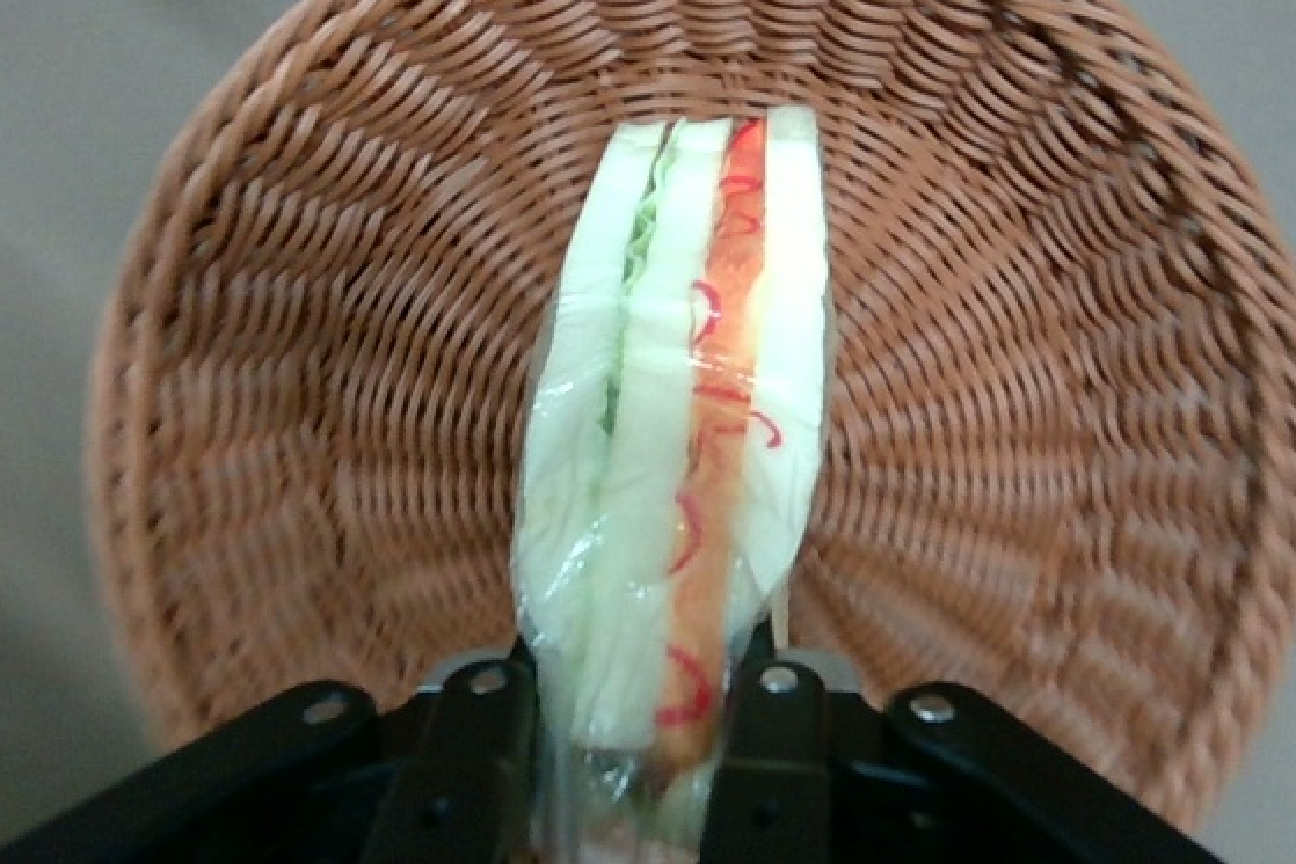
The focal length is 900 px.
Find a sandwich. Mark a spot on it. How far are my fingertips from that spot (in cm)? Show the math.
Where the fingertips would meet: at (660, 610), depth ≈ 16.3 cm
Sandwich: at (675, 450), depth ≈ 14.3 cm
Forward = object depth - fingertip depth = 14.3 - 16.3 = -2.0 cm
Right of the fingertips ≈ 0.4 cm
Down from the fingertips ≈ -3.2 cm
Straight-line distance = sqrt(forward^2 + right^2 + down^2) = sqrt((-2.0)^2 + 0.4^2 + (-3.2)^2) = 3.8 cm
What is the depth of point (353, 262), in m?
0.248
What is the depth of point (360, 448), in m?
0.252
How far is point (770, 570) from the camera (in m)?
0.139
